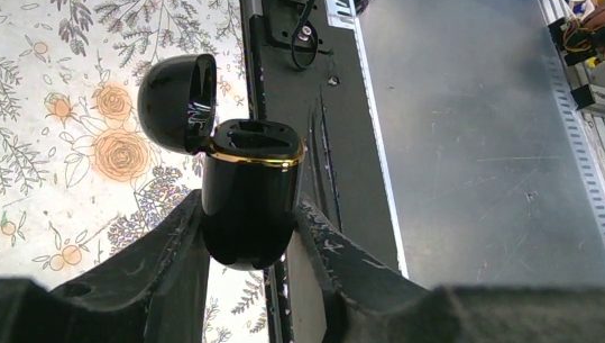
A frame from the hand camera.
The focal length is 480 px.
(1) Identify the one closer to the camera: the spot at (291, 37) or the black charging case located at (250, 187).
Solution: the black charging case located at (250, 187)
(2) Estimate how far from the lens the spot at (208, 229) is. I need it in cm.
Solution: 10.8 cm
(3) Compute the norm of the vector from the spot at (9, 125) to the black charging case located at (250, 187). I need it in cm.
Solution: 27.6 cm
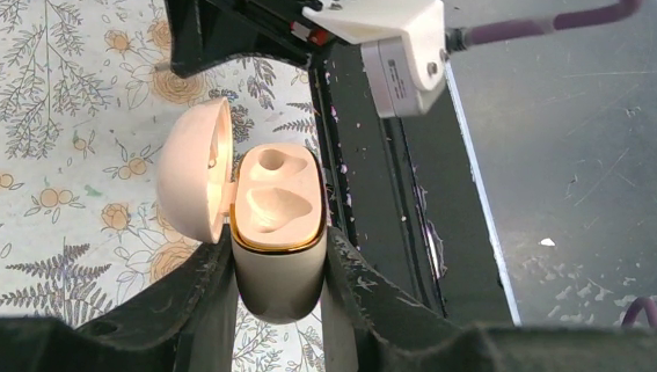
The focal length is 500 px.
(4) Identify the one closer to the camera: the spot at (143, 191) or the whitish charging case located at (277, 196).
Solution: the whitish charging case located at (277, 196)
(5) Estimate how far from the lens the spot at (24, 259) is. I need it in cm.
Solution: 29.5 cm
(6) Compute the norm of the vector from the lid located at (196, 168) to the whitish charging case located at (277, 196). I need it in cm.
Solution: 2.3 cm
